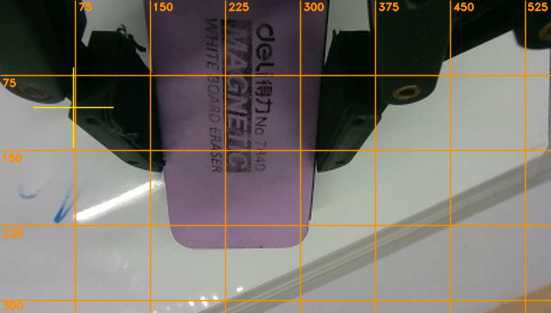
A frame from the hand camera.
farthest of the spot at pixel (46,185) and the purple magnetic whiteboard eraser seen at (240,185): the spot at pixel (46,185)
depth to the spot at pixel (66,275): 138 mm
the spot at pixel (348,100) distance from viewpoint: 68 mm
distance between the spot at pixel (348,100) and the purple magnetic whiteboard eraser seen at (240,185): 44 mm
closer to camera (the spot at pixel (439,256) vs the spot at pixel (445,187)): the spot at pixel (445,187)
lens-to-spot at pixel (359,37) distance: 74 mm
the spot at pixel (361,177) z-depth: 152 mm
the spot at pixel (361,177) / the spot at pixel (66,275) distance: 147 mm
